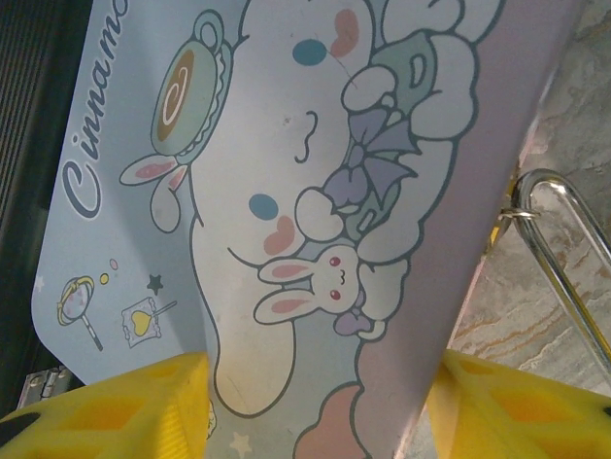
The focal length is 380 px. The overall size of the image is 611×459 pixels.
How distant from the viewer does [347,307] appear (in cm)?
7.8

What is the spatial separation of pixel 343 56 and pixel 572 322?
10.8cm

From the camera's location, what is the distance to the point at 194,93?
0.098 meters

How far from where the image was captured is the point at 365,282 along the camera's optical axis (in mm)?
75

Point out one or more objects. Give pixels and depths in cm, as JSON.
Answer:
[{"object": "shackle", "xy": [569, 259], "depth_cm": 12.0}, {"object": "pastel tin box", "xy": [288, 171], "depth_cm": 8.5}]

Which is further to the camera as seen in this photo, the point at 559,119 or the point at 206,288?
the point at 559,119

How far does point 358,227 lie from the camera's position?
7.6cm

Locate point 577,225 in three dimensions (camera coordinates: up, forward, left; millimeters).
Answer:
(1, 119, -86)

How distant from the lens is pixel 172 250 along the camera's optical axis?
0.339 ft

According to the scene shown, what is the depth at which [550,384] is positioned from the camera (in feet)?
0.230

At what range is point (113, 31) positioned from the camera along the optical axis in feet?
0.374

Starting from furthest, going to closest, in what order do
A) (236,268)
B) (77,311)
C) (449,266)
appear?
1. (77,311)
2. (236,268)
3. (449,266)

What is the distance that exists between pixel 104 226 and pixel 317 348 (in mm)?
78

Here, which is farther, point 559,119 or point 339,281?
point 559,119

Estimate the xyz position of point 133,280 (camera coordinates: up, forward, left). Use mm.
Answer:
(-15, 110, 50)

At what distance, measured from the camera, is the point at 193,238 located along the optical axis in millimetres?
100

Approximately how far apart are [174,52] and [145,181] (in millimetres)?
36

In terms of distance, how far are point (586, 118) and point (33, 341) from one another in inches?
9.68
